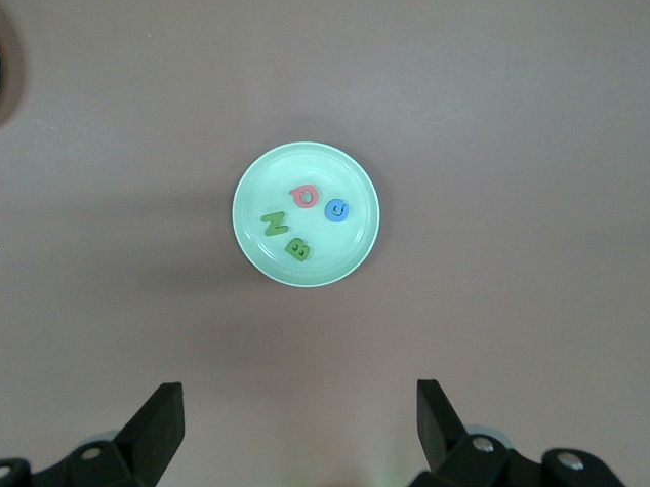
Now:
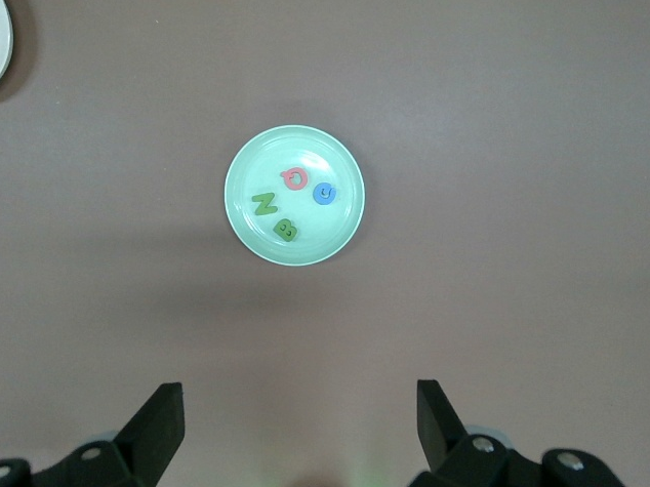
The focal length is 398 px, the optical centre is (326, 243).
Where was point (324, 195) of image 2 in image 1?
[337, 212]
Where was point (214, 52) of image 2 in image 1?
[213, 66]
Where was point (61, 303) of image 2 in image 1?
[73, 332]
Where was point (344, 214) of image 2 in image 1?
[359, 231]
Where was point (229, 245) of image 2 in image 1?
[240, 267]
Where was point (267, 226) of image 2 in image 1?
[278, 246]
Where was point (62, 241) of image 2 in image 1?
[69, 270]
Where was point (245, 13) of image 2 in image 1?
[243, 22]
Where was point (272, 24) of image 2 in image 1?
[272, 32]
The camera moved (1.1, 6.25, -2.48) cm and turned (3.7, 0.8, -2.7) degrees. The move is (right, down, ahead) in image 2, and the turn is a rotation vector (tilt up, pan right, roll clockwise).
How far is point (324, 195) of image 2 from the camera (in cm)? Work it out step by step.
Match in image 1: (337, 212)
Lens distortion: small
Corrected for the turn = (337, 212) rotated by (-3.7, -0.8, 2.7) degrees = (332, 238)
Shift in y = 238 - 195 = 43 px
Pixels from centre = 238 - 243 = -5 px
Depth = (focal length * move down - pixels from centre * move ahead) / shift = (398 * 6.25 - (-5) * (-2.48)) / 43 = (2487.5 - 12.4) / 43 = 2475.1 / 43 = 57.6 cm
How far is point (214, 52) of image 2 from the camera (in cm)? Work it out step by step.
Match in image 1: (213, 66)
Lens distortion: small
Corrected for the turn = (213, 66) rotated by (-3.7, -0.8, 2.7) degrees = (218, 90)
Shift in y = 90 - 52 = 38 px
Pixels from centre = 90 - 243 = -153 px
Depth = (focal length * move down - pixels from centre * move ahead) / shift = (398 * 6.25 - (-153) * (-2.48)) / 38 = (2487.5 - 379.44) / 38 = 2108.06 / 38 = 55.5 cm
